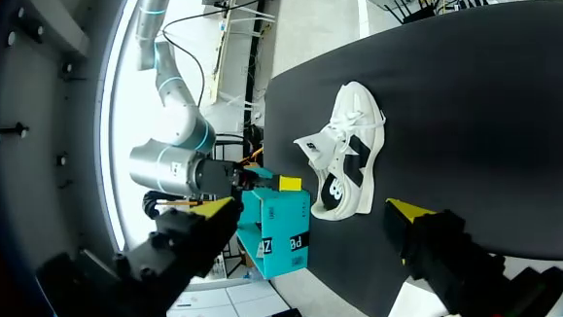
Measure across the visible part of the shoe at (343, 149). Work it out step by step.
Real span ≈ 22.7 cm
Opposite edges: (333, 107), (359, 212)
Apparent span = √((359 − 333)² + (212 − 107)²) = 108 px
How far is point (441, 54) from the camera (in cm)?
28.1
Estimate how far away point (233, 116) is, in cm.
328.7
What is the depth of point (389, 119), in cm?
38.1
